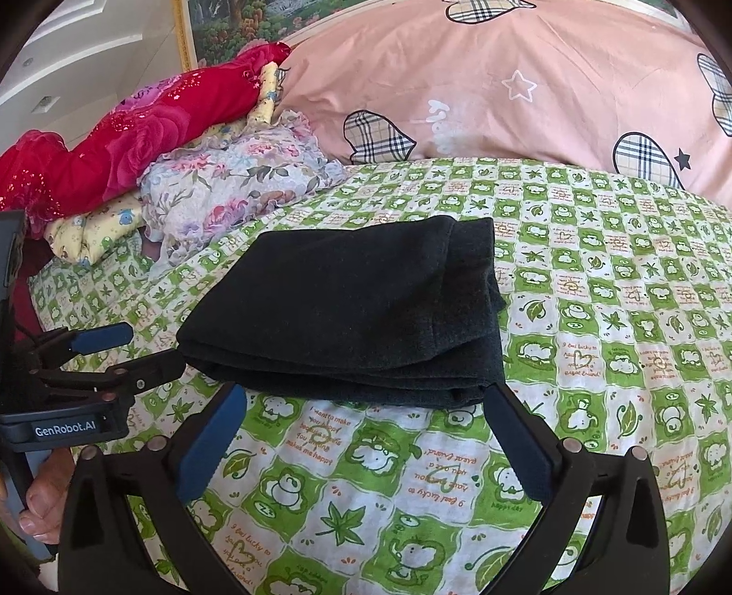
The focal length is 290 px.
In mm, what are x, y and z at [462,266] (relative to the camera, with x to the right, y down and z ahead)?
(55, -18, 155)

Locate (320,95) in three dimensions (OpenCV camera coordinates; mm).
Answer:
(-99, -445, 506)

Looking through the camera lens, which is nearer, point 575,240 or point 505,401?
point 505,401

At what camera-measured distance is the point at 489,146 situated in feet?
1.35

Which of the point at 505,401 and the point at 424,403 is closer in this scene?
the point at 505,401

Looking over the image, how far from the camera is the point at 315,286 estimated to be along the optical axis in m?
0.17

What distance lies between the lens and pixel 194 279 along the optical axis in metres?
0.36

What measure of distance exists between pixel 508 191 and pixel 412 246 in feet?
0.90

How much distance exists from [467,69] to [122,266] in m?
0.73

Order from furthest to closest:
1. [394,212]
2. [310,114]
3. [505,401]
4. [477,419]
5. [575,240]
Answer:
[310,114] > [394,212] > [575,240] > [477,419] > [505,401]

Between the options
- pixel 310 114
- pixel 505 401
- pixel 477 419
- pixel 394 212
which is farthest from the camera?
pixel 310 114

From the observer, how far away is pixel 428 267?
0.16 metres

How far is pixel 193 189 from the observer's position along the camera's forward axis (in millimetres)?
429

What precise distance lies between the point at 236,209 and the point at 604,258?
579 mm

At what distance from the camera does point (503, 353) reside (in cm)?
18.2

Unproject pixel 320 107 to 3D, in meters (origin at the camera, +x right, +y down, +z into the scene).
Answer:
(-0.102, -0.430, 0.534)

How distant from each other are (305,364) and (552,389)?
156 millimetres

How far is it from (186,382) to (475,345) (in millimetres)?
227

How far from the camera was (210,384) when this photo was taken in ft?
0.65

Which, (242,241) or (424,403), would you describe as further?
(242,241)

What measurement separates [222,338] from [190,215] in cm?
38.2

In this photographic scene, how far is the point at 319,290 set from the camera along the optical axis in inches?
6.75

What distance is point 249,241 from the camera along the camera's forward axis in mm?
418
